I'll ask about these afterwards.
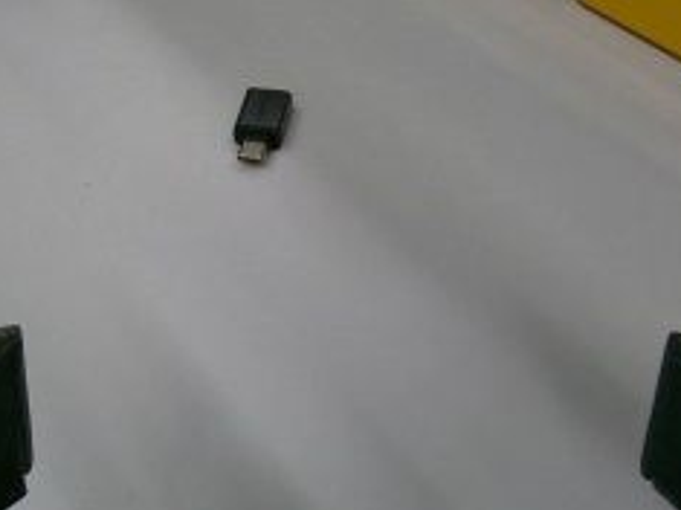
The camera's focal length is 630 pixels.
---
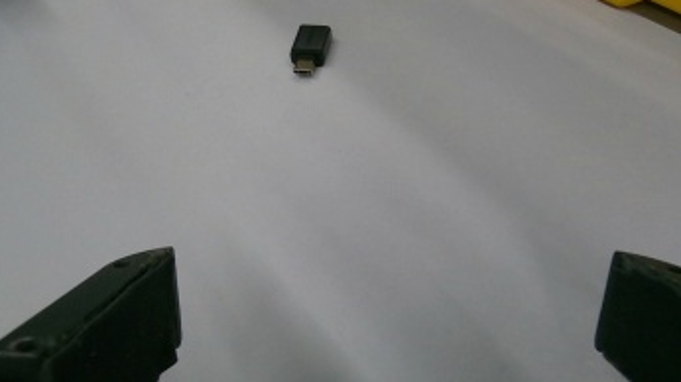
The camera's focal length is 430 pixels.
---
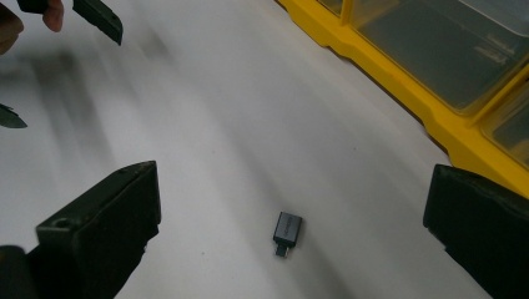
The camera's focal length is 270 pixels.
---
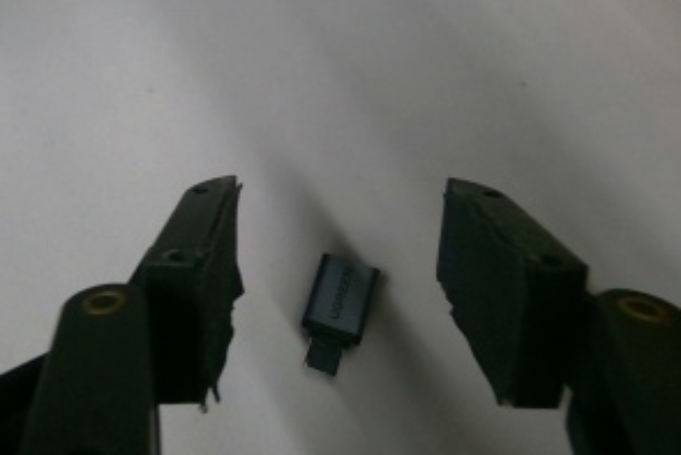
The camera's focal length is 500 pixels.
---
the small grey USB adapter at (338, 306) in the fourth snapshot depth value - 0.12 m.
